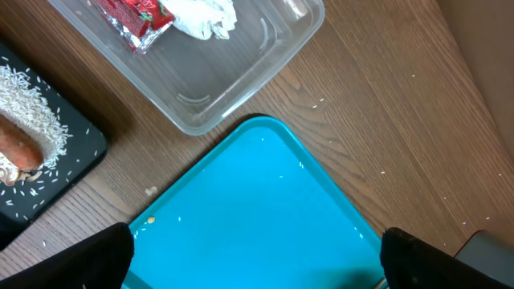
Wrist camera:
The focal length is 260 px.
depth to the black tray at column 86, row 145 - 11.8 inches
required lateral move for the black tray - left
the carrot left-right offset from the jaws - 10.0 inches left
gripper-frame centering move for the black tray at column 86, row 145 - 7.8 inches left; 2.3 inches down
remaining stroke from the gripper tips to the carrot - 6.9 inches
